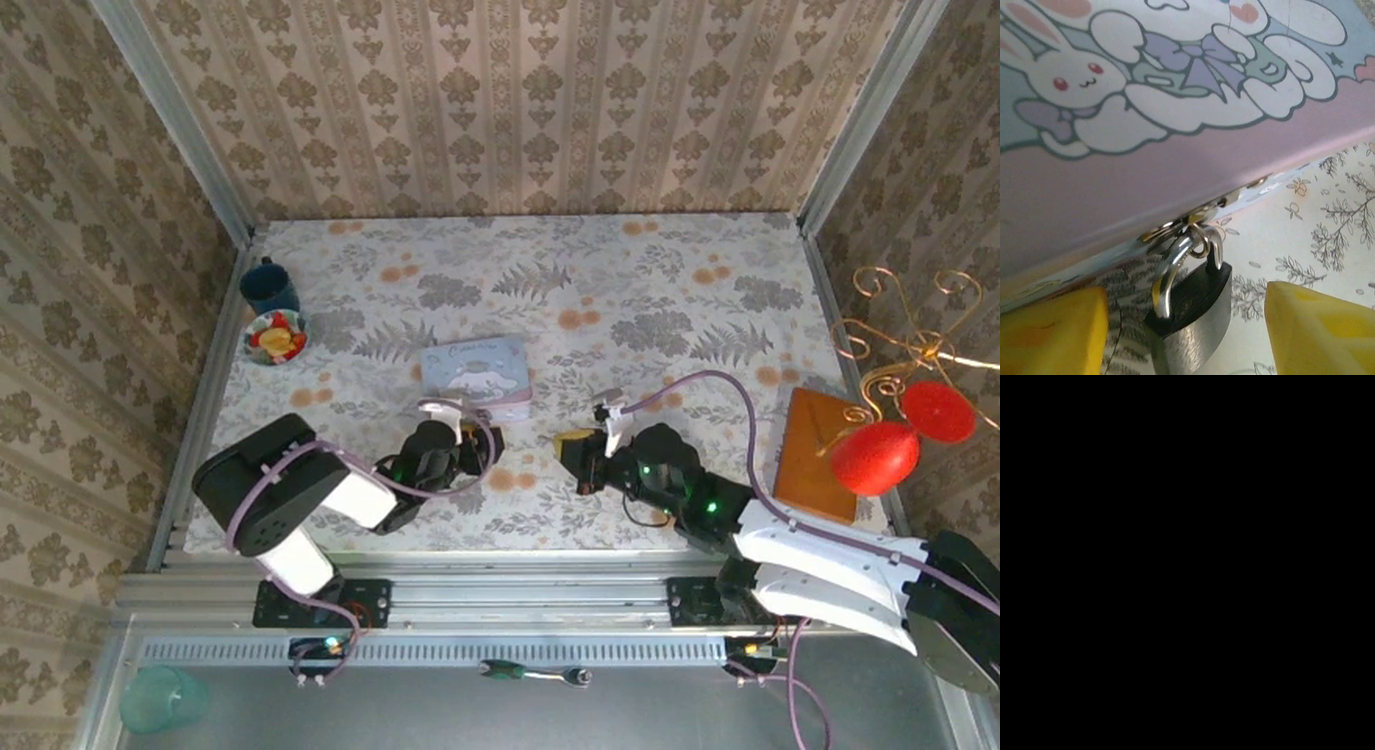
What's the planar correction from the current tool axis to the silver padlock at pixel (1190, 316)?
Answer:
0.1 cm to the right, then 0.0 cm down
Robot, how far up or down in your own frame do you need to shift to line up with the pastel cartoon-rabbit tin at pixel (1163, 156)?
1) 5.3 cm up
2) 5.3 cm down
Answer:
1
